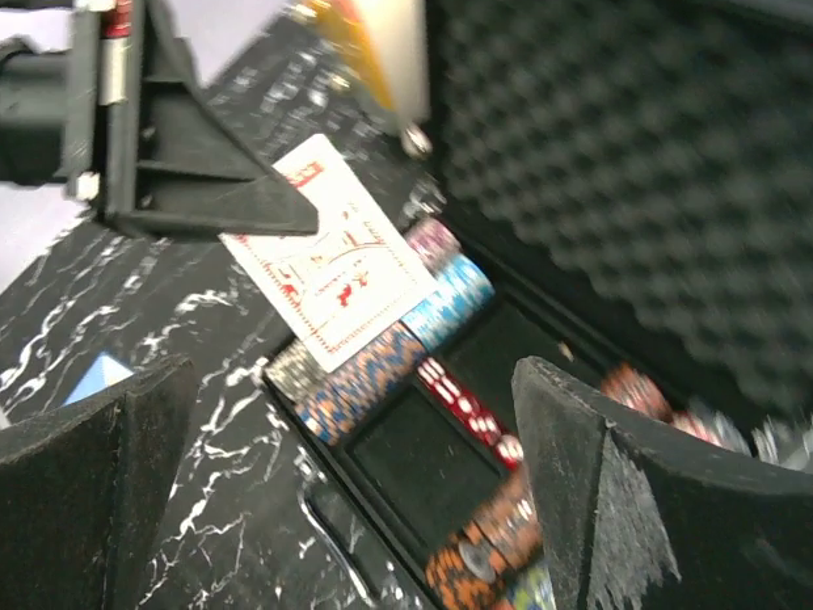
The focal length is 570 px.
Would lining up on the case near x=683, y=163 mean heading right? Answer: Yep.
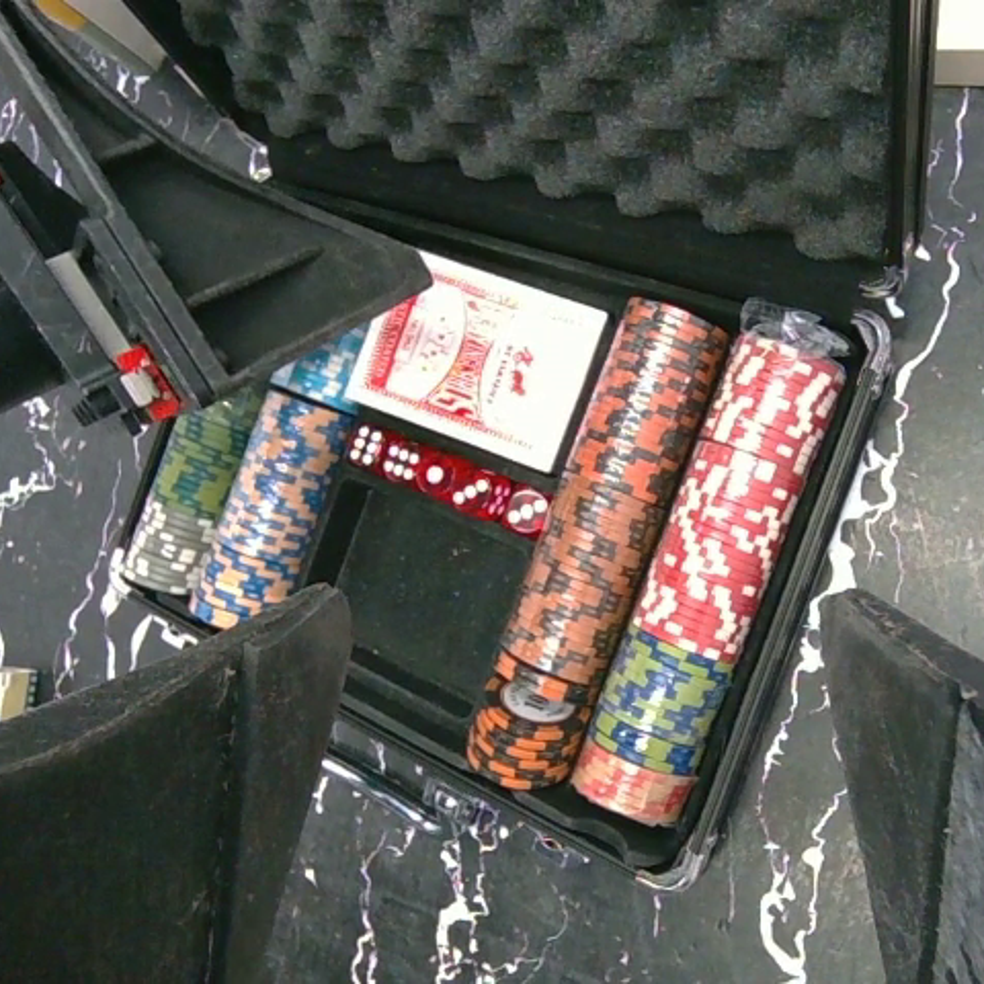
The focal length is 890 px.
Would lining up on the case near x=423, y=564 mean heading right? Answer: Nope.
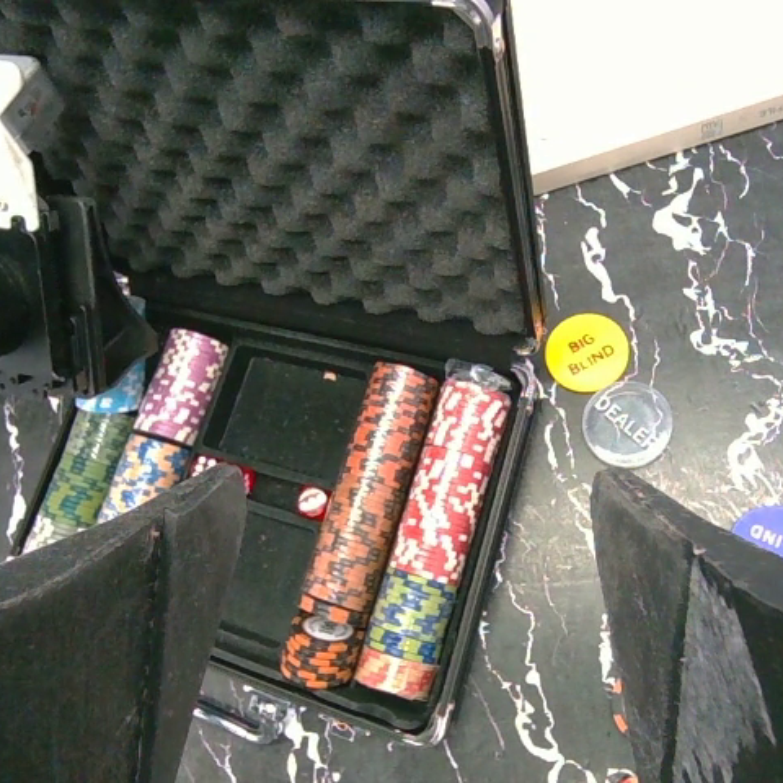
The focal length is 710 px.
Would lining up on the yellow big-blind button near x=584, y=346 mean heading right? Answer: Yep.
